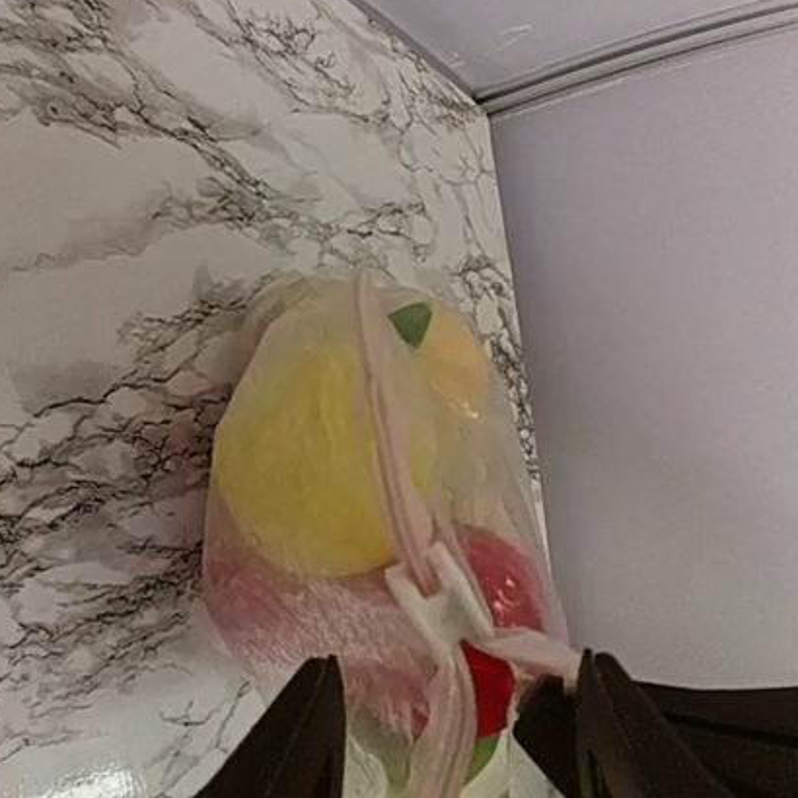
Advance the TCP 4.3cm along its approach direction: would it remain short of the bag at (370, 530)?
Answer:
yes
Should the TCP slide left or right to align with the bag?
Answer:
left
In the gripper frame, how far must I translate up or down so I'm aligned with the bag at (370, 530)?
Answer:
down by 3.1cm
